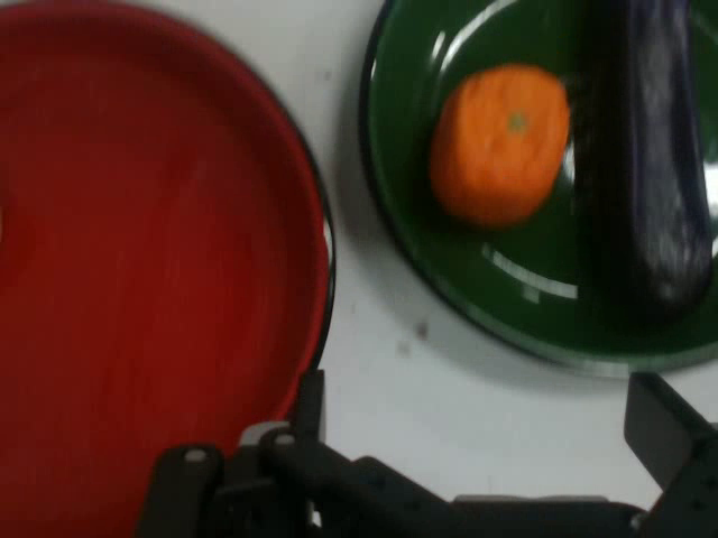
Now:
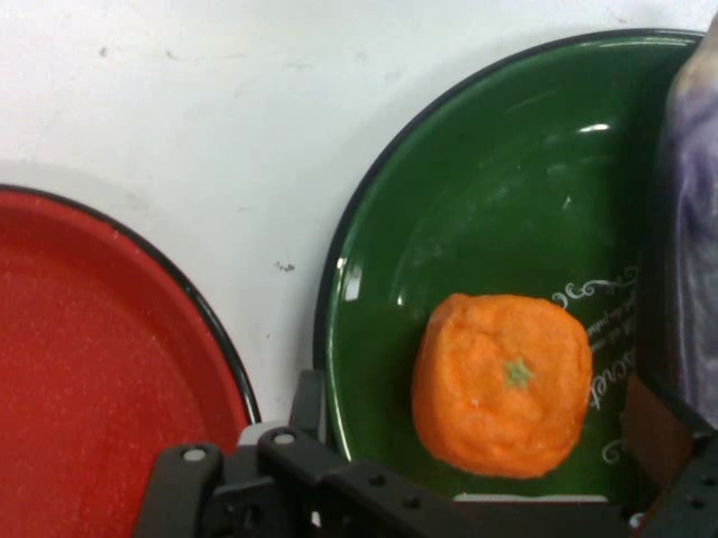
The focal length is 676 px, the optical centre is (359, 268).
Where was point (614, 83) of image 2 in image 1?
out of view
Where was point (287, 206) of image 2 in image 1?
[321, 26]
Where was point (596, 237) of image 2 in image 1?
[568, 45]
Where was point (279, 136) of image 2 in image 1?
out of view
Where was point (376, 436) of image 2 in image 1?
[405, 194]
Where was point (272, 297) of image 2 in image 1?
[313, 100]
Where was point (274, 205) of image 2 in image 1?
[310, 26]
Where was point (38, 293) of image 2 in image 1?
[121, 96]
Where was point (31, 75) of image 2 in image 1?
out of view
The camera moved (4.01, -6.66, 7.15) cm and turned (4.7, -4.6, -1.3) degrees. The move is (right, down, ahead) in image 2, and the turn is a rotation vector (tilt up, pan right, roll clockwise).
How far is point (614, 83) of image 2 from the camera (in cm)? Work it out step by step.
In image 1: out of view, so can't triangulate
Depth ≈ 25.3 cm
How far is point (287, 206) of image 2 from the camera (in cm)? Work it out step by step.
In image 1: (321, 26)
Lens distortion: small
With the camera's turn undone = (321, 26) rotated by (-4.7, 4.6, 1.3) degrees = (380, 87)
Parallax in y = 87 - 206 = -119 px
Pixels from centre = 87 - 268 = -181 px
Depth = (focal length × move down - pixels from centre × move ahead) / parallax = (676 × (-6.66) - (-181) × 7.15) / (-119) = (-4502.16 - (-1294.15)) / (-119) = -3208.01 / (-119) = 27.0 cm
